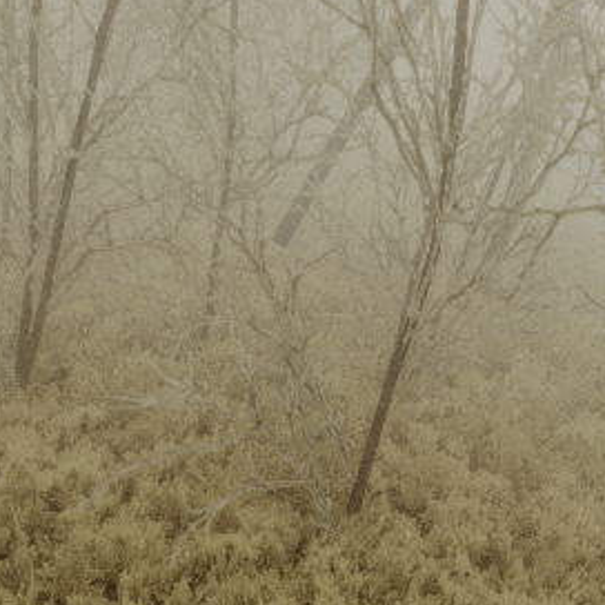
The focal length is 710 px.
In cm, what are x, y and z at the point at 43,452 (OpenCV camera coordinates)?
(-233, 136, 664)

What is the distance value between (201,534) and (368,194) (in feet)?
35.6

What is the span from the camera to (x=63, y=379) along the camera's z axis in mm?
8097

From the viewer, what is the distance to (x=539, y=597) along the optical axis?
19.5ft

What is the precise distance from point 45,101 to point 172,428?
10.5 feet

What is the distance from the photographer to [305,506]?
6.38 m

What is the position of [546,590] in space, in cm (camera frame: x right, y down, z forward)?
(214, 250, 611)

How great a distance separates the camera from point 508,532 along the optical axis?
261 inches

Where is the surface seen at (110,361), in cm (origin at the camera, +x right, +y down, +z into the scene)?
(-209, 64, 798)

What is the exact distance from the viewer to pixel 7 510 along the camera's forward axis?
5.94 m

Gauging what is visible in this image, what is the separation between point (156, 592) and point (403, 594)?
201 cm

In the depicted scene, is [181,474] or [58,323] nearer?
[181,474]

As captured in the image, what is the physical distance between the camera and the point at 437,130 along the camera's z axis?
4.98 m

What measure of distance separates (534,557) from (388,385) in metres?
2.48

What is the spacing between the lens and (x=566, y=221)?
16169 millimetres

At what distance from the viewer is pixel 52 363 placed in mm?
8166

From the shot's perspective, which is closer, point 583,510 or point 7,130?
point 583,510

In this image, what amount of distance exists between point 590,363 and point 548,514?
3.67 metres

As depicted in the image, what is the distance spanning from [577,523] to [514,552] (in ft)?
2.21

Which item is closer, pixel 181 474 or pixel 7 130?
pixel 181 474

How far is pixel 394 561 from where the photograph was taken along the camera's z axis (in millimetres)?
5941
